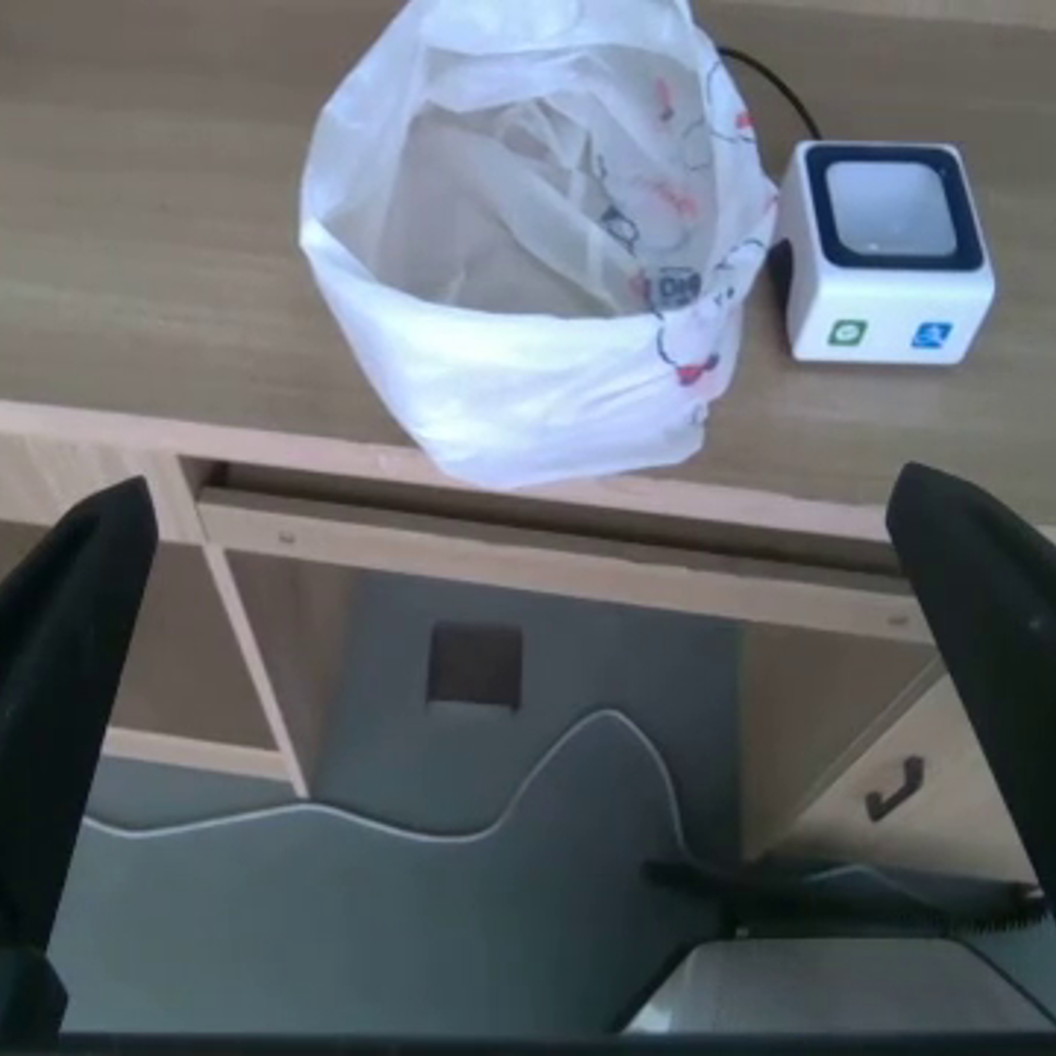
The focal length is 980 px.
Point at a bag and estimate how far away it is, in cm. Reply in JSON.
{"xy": [535, 200], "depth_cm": 58.5}
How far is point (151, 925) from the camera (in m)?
1.038
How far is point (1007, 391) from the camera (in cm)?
52.5
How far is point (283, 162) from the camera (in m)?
0.625
